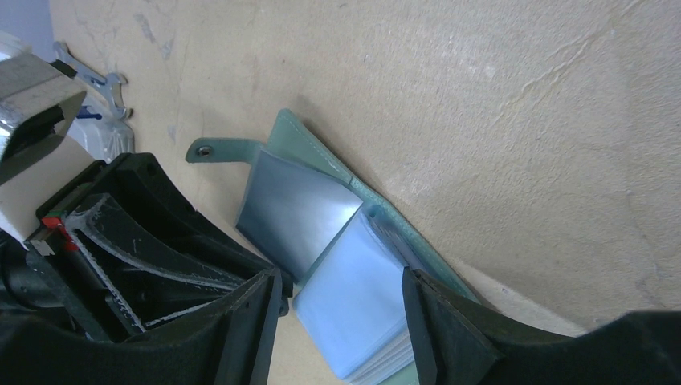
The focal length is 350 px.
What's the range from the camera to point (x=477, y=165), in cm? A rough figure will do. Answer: 15 cm
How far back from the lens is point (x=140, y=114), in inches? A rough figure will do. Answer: 14 in
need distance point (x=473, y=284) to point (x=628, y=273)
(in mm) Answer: 58 mm
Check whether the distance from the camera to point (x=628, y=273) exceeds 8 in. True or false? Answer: False
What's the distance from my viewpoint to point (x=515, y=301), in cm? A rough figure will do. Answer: 15 cm
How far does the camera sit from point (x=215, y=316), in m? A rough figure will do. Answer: 0.09 m
